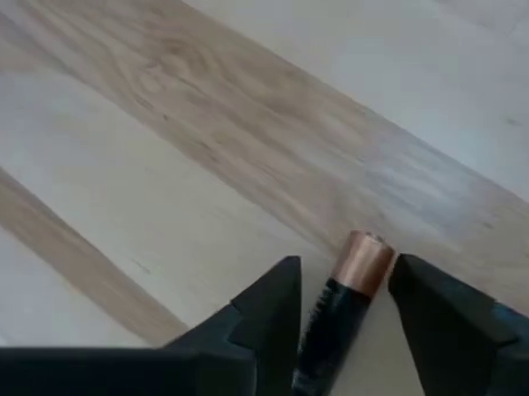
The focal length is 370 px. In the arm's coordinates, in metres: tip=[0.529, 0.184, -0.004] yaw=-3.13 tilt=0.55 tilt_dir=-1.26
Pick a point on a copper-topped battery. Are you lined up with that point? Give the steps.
Copper-topped battery: pixel (368, 254)
Going straight down, the gripper lands at: (351, 271)
Gap right in the picture ≈ 0.005 m
Gap up in the picture ≈ 0.004 m
Picture right, in the arm's axes = (cos(yaw), sin(yaw)) = (cos(-3.13), sin(-3.13)) = (-1.000, -0.012)
Picture up, in the arm's axes = (-sin(yaw), cos(yaw)) = (0.012, -1.000)
Move = gap right × picture right + gap up × picture up = 0.005 × (-1.000, -0.012) + 0.004 × (0.012, -1.000) = (-0.005, -0.004) m
Goal = tip + move = (0.529, 0.184) + (-0.005, -0.004) = (0.524, 0.180) m
Distance to move = √((-0.005)² + (-0.004)²) = 0.006 m
Lined up (within 0.02 m)? 0.006 < 0.02, so yes
